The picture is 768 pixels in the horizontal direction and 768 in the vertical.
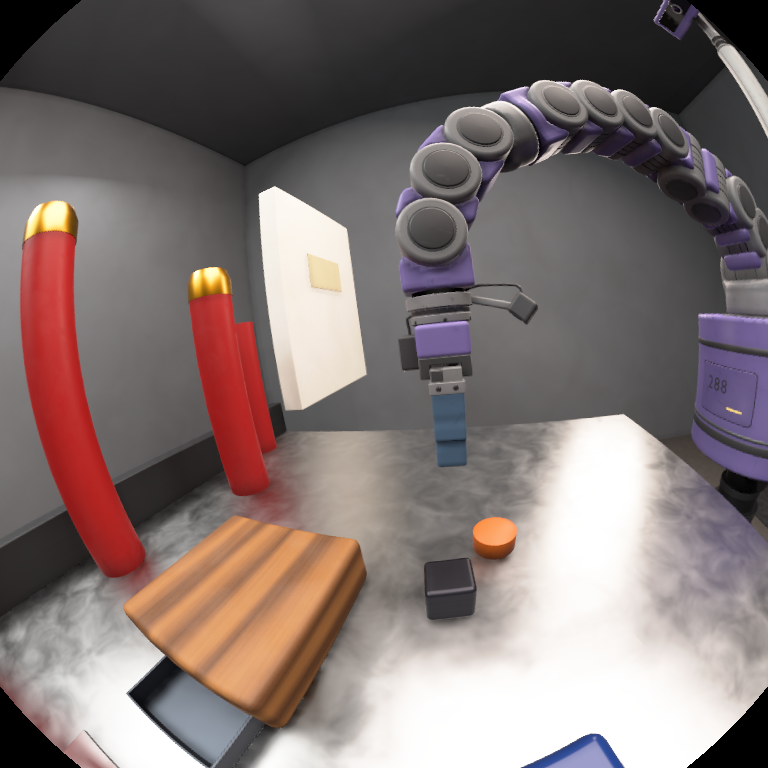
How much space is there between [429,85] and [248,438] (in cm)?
264.3

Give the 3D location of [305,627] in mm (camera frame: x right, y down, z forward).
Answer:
(-64, 199, 177)

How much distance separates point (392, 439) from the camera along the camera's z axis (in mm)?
757

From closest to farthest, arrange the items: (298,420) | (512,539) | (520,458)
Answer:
(512,539)
(520,458)
(298,420)

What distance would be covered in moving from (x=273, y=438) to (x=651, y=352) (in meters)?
2.50

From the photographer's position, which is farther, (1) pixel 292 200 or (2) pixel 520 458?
(1) pixel 292 200

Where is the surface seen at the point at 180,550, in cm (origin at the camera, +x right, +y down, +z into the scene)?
(-33.1, 27.1, 34.4)

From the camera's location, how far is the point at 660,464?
0.36m

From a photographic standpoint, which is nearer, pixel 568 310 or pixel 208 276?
pixel 208 276

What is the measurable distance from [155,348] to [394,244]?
1814 mm

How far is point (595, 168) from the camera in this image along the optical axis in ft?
4.55

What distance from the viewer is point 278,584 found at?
8.82 inches

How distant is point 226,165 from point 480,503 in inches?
124.13

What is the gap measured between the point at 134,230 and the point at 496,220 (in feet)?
8.10

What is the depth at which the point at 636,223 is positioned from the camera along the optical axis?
1.39 m

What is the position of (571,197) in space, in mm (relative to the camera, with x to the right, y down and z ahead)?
(1356, -1349, 1525)

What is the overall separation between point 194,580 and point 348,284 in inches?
50.67

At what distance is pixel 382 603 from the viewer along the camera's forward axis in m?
0.26

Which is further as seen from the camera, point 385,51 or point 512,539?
point 385,51

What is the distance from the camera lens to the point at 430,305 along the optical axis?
26.6 cm

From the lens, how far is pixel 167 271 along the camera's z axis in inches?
61.20

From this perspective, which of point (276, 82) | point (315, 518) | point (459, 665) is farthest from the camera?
point (276, 82)

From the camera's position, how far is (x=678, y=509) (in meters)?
0.25
